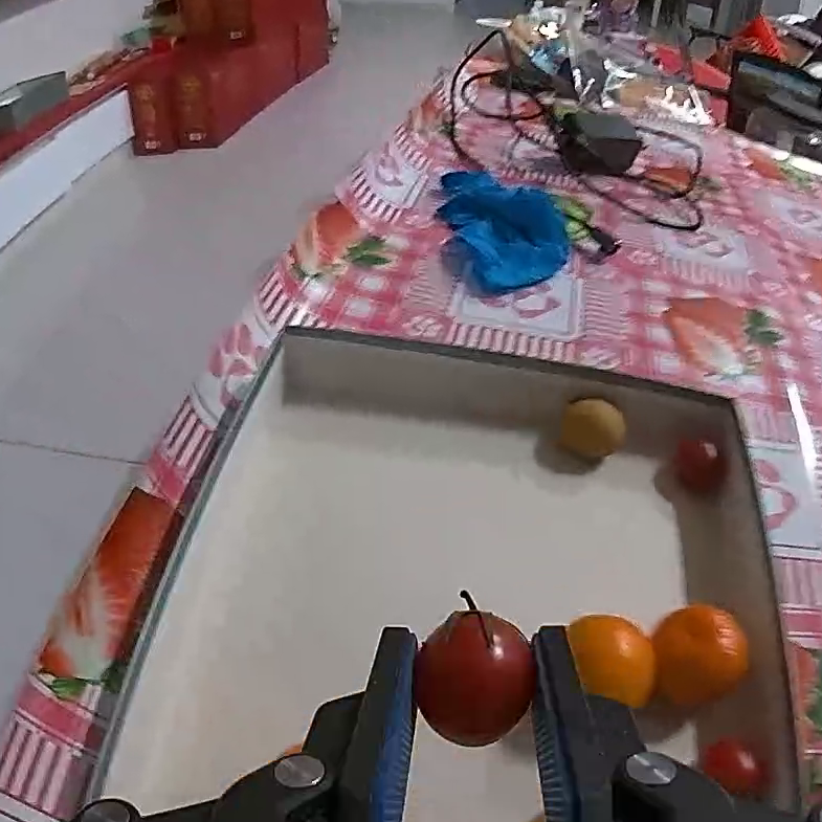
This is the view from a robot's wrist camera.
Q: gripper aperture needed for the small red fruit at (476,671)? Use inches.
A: Somewhere near 0.9 in.
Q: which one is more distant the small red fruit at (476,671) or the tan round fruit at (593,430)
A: I'd go with the tan round fruit.
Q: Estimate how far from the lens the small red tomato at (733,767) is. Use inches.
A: 7.1 in.
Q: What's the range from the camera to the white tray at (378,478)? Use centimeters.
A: Roughly 26.9 cm.
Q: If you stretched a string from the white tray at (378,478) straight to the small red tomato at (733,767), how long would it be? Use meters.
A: Around 0.178 m, point to point.
